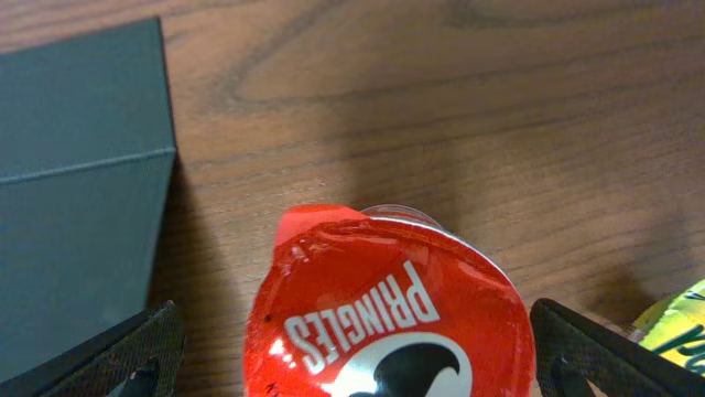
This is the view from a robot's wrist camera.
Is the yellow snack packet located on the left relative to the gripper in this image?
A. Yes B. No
B. No
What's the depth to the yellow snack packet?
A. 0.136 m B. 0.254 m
A. 0.136 m
